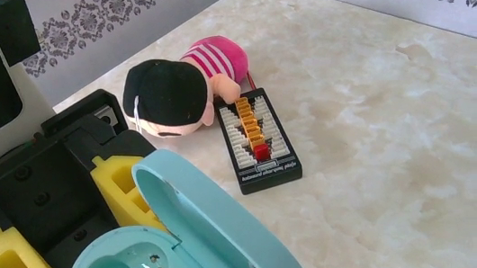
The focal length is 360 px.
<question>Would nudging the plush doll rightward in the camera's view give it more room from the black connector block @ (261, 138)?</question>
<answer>no</answer>
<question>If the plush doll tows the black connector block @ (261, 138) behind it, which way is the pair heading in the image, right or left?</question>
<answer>left</answer>
